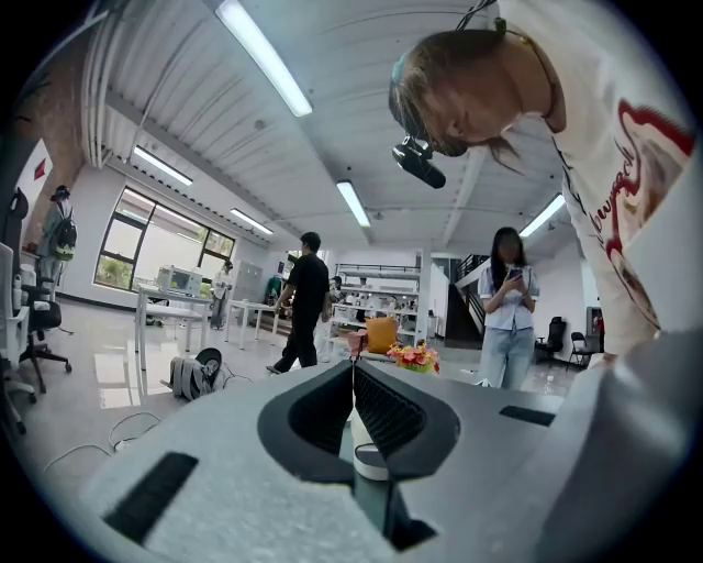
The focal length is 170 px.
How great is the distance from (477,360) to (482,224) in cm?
310.2

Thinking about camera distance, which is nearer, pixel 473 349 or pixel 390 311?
pixel 390 311

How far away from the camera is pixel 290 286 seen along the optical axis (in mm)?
1561

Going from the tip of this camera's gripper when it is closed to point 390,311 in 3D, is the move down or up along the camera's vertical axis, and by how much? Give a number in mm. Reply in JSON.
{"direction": "down", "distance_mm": 627}

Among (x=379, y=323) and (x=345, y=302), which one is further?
(x=345, y=302)

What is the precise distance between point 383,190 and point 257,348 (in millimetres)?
3560

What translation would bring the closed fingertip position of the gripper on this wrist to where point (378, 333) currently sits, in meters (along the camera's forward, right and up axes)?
(1.925, 0.321, -0.617)

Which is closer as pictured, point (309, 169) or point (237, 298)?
point (309, 169)

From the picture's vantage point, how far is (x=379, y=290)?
386.1 centimetres

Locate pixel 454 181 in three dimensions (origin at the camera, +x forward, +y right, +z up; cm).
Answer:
(206.3, 154.1, 150.2)

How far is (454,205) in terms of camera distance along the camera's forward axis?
2558mm

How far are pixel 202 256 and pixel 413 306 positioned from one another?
586.7cm

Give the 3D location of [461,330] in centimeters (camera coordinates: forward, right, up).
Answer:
(500.7, 378.1, -171.2)

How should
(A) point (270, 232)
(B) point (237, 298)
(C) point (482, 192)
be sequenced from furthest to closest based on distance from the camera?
(B) point (237, 298) > (A) point (270, 232) > (C) point (482, 192)

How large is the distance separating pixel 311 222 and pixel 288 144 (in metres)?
2.267

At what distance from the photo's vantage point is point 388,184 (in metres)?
2.414

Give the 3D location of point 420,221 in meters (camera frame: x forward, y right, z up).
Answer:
(3.320, 1.460, 1.283)

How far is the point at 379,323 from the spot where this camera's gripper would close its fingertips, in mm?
2077

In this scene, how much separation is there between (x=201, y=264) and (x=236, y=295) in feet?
4.523

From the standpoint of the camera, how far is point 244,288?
4615 mm

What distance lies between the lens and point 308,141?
1.531 meters

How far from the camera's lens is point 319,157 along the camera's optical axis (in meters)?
1.782

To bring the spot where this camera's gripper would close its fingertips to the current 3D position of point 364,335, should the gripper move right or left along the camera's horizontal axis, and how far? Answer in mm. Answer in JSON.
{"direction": "right", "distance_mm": 140}

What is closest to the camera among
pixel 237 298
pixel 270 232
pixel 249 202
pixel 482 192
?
pixel 482 192

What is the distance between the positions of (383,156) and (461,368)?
387.4cm

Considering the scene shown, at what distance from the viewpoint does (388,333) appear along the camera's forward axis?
6.672ft

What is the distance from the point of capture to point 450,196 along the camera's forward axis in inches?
93.78
